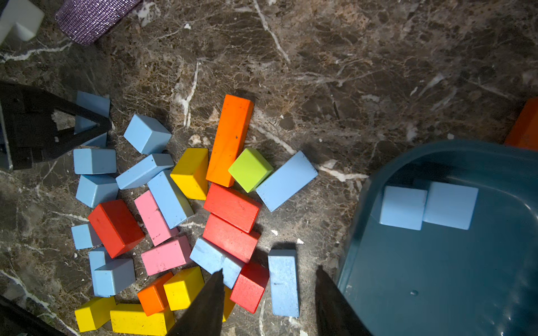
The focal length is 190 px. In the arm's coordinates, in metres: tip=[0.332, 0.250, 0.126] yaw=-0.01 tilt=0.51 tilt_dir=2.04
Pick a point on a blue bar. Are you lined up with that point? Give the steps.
Blue bar: pixel (283, 281)
Going straight down, the gripper lands at: (293, 221)
Offset right in the image: about -0.008 m
Offset up in the image: about -0.056 m
Image right, in the arm's axes = (cos(yaw), sin(yaw)) = (cos(-0.01), sin(-0.01)) = (1.000, -0.010)
Image up, in the arm's axes = (-sin(yaw), cos(yaw)) = (0.010, 1.000)
Move = offset right * image right + offset up * image up = -0.008 * (1.000, -0.010) + (-0.056) * (0.010, 1.000) = (-0.009, -0.056) m
New position = tip + move = (0.332, 0.250) + (-0.009, -0.056) = (0.323, 0.194) m
Distance to move = sqrt((-0.009)^2 + (-0.056)^2) = 0.057 m
Lined up (within 0.02 m)? 0.057 >= 0.02, so no
